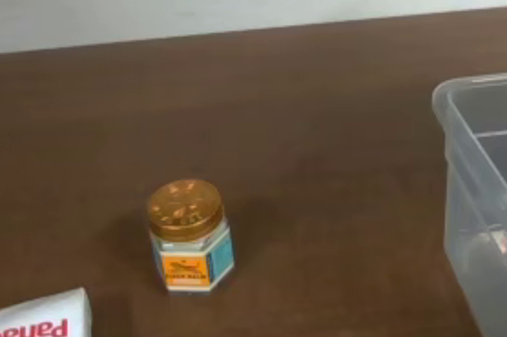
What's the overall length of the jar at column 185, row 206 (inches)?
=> Around 2.4 in long.
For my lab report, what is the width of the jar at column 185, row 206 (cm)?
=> roughly 3.8 cm
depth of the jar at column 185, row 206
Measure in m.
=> Somewhere near 0.299 m.
